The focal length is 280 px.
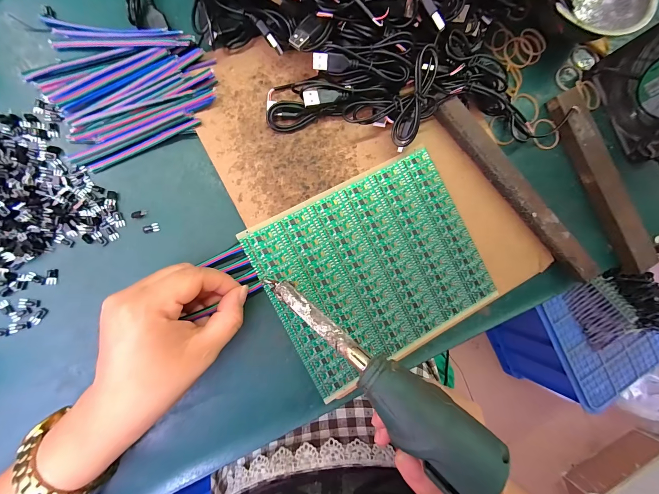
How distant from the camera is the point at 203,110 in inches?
9.52

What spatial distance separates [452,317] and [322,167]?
187 millimetres

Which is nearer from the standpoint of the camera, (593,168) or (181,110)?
(181,110)

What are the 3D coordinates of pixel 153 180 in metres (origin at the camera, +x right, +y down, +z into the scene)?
(-0.149, -0.056, 0.239)

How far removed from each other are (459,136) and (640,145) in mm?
213

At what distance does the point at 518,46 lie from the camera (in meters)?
0.30

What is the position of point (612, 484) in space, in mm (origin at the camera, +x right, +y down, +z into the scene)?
(1052, 881, 1053)

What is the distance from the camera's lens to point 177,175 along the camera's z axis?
0.24m

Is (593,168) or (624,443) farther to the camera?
(624,443)

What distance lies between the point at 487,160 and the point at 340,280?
18.1 centimetres

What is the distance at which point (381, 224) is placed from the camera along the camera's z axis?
26.4 cm

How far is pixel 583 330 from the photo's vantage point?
2.698ft

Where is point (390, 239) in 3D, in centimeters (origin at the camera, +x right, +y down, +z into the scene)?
(5.7, -0.7, 26.4)

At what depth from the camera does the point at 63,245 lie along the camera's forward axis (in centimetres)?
22.4

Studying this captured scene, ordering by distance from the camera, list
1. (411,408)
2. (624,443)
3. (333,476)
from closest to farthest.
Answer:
(411,408) → (333,476) → (624,443)

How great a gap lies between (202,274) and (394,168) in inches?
7.49

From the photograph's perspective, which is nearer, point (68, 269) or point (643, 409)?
point (68, 269)

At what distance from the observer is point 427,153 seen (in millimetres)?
273

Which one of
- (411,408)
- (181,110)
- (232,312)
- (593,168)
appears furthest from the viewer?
(593,168)

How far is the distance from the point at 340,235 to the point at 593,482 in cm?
158.9

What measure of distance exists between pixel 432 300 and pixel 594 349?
2.979 feet

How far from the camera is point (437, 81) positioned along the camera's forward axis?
0.844 ft

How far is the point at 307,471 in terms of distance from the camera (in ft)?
0.89
